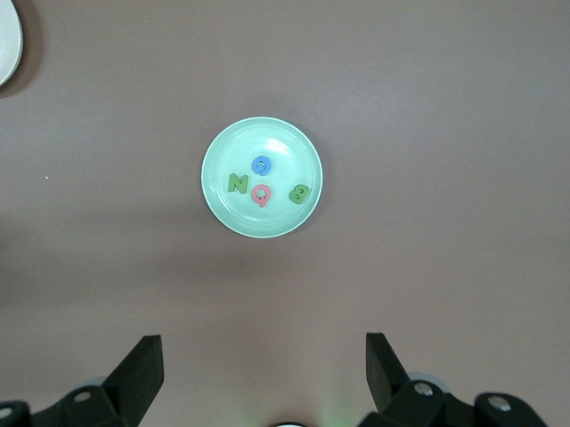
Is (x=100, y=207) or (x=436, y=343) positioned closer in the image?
(x=100, y=207)

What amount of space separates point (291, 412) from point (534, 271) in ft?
1.718

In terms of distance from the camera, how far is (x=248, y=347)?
2.113ft

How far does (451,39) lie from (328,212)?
341mm

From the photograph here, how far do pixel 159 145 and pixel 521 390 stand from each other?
81.1 centimetres

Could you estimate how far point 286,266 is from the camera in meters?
0.616

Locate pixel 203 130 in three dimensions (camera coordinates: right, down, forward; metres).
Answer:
(-0.139, -0.141, 0.575)

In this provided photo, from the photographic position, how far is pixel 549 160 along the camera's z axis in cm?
57.9

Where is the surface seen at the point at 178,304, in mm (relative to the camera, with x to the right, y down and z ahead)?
(-199, 165, 630)

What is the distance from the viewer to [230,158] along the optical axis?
0.579 metres

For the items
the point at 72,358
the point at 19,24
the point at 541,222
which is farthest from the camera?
the point at 72,358

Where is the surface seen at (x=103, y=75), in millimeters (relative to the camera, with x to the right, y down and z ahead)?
(-301, -230, 560)

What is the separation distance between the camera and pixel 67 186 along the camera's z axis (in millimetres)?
593

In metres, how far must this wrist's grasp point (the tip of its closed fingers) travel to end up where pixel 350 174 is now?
0.457

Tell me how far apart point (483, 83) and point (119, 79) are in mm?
595

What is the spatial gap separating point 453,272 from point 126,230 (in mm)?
589

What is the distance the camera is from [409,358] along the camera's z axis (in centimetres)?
64.6

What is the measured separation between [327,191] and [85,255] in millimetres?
446

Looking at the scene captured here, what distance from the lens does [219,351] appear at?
25.45 inches

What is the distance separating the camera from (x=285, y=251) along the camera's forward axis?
2.004 feet

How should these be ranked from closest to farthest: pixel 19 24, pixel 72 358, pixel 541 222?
pixel 19 24
pixel 541 222
pixel 72 358

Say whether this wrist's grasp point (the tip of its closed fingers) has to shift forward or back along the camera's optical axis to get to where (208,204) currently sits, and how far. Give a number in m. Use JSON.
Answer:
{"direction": "forward", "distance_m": 0.405}

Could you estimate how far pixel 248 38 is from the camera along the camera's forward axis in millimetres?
549

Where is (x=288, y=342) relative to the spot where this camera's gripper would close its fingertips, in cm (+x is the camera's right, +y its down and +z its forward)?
(1.3, 18.0, 47.8)

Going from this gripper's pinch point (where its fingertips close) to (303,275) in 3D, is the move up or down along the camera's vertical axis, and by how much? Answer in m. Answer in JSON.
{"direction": "down", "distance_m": 0.049}

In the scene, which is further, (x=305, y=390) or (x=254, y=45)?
(x=305, y=390)

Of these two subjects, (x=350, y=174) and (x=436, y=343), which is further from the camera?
(x=436, y=343)
